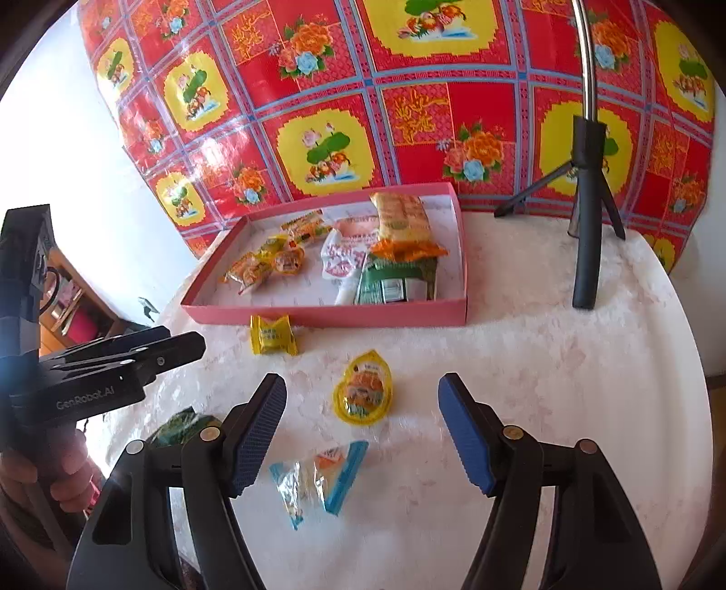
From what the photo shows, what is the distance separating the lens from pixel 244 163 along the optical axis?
0.310 m

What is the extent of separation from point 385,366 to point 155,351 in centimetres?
14.1

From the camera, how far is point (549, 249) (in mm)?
223

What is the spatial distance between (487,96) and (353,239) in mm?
190

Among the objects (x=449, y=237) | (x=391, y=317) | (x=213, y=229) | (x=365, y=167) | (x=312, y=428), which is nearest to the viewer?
(x=312, y=428)

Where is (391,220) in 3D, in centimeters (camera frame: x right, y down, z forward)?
(2.0, -6.0, 19.6)

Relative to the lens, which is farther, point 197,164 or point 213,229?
point 213,229

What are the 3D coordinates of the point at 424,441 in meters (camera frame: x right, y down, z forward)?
(0.036, 0.083, 0.151)

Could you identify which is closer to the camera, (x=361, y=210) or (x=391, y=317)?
(x=391, y=317)

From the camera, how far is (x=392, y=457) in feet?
0.488

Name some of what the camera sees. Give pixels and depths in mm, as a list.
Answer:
- yellow packet (272, 336): 208 mm
- blue-white wrapper (318, 477): 123 mm
- orange-yellow pouch (363, 395): 162 mm
- pink tray (327, 314): 206 mm
- green pea bag (182, 427): 155 mm
- black tripod (590, 218): 157 mm

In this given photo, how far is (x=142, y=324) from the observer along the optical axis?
3.614 ft

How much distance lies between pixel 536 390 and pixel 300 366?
0.561 ft

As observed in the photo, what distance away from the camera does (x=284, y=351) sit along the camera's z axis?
0.220 m

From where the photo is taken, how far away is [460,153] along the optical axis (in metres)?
0.241

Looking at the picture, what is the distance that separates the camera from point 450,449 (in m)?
0.143

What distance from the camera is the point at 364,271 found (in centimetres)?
20.7

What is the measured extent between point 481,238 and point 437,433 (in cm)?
19.1
